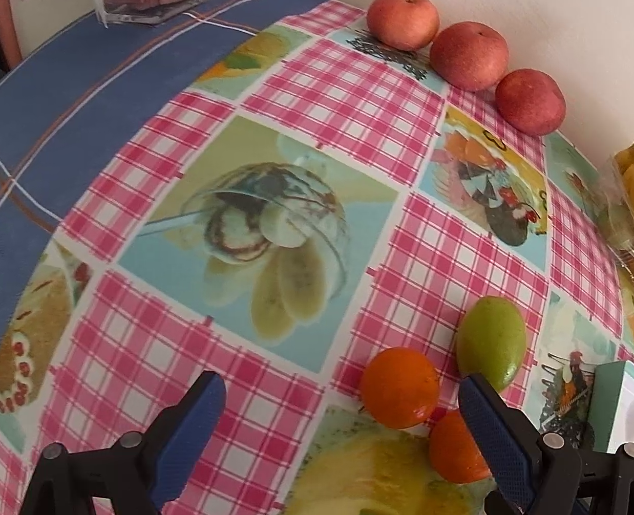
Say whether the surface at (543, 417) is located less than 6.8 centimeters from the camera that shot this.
no
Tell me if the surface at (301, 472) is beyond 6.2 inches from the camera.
no
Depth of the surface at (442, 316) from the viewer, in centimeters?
approximately 15.9 centimeters
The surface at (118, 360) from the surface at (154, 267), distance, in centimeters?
approximately 4.8 centimeters
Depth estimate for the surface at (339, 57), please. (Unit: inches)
approximately 8.9 inches
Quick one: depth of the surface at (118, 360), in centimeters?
approximately 11.9 centimeters
